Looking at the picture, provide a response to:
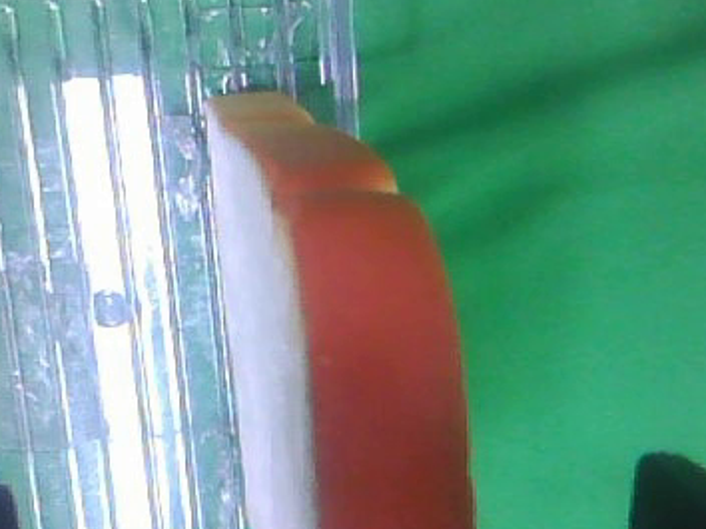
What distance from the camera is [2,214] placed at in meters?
0.248

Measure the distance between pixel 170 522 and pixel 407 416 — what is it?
18.7 cm

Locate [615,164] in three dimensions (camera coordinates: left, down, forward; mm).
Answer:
(-62, -24, 242)

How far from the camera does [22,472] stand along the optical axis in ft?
0.859

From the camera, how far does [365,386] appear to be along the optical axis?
95 mm

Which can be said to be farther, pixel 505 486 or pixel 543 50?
pixel 505 486

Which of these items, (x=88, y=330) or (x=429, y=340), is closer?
(x=429, y=340)

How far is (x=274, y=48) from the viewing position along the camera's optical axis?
23.8cm

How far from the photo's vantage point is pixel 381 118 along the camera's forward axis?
0.241 m

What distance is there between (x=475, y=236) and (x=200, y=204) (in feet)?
0.224

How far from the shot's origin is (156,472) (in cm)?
26.1

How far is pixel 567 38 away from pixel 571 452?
0.103 m

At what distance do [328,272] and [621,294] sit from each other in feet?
0.538

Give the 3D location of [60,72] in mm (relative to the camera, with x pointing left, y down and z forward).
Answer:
(71, -46, 241)

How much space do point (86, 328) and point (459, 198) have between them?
0.329 ft

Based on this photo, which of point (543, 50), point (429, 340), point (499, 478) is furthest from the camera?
point (499, 478)

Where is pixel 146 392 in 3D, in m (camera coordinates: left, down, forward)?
(0.054, 0.033, 0.257)

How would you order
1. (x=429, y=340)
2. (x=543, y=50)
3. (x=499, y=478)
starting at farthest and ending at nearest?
(x=499, y=478) > (x=543, y=50) > (x=429, y=340)

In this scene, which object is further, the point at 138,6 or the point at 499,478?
the point at 499,478

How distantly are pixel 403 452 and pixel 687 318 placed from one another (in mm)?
174

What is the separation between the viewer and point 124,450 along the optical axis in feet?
0.854

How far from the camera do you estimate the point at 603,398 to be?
25.5 cm

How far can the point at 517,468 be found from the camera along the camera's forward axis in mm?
259
